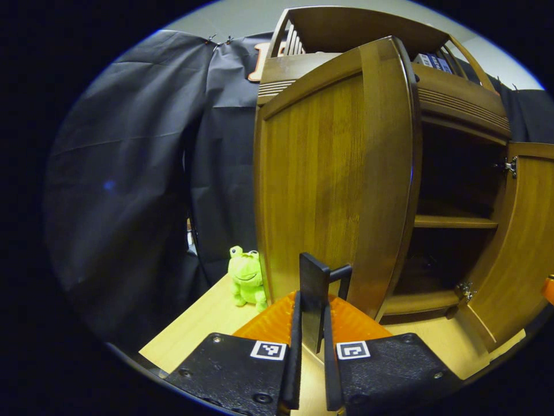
The z-distance from the camera to the point at x=188, y=117 is 51.8cm.
The scene depth at the worktop at x=198, y=323 is 41.9cm.
Taking depth into account, the worktop at x=198, y=323 and the green frog toy at x=246, y=278 are 24.4cm apart.
Out of the point at x=240, y=207 and the green frog toy at x=246, y=278, closest to the camera is the green frog toy at x=246, y=278.
In this image, the depth of the point at x=167, y=225 is roughly 55.5cm.
Judging by eye, the point at x=276, y=82 is 25.3cm from the camera.
The estimated depth of the point at x=264, y=218 from the camera is 31.5cm.
The z-distance from the camera to the point at x=456, y=201 is 37.8cm.
